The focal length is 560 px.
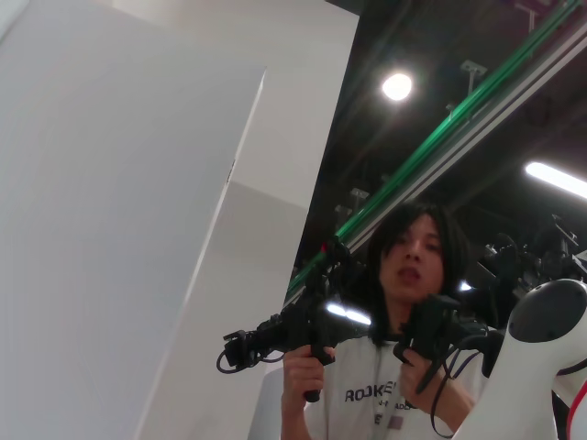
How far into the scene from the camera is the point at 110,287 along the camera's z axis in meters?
0.741

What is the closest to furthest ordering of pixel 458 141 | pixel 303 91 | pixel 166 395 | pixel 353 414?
pixel 353 414
pixel 166 395
pixel 303 91
pixel 458 141

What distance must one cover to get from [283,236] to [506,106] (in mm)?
1839

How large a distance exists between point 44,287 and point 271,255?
1.318 metres

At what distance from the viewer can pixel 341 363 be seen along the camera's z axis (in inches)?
47.21

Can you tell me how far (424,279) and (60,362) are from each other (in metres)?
0.730

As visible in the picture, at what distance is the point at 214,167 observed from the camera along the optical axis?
2.804ft

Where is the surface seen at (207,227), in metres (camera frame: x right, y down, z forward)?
(-0.115, 0.007, 0.807)

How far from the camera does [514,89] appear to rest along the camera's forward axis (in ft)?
10.266

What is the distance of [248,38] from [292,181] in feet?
2.352

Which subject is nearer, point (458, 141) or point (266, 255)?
point (266, 255)

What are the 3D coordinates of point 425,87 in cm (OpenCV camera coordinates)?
(103.7, -102.2, 423.0)

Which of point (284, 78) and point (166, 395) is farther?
point (284, 78)

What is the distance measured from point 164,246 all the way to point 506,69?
2.992 m

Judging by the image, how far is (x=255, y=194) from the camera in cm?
211.2

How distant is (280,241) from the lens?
2048mm

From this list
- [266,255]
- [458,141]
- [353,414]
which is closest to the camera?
[353,414]

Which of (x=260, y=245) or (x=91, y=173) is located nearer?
(x=91, y=173)

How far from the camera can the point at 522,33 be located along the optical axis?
3638mm

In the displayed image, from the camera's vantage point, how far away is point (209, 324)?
1.841 m

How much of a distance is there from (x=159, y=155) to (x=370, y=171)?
4.526 metres

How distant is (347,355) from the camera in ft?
3.937

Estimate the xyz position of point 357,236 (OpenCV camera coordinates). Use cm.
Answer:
(58.8, 11.8, 469.7)
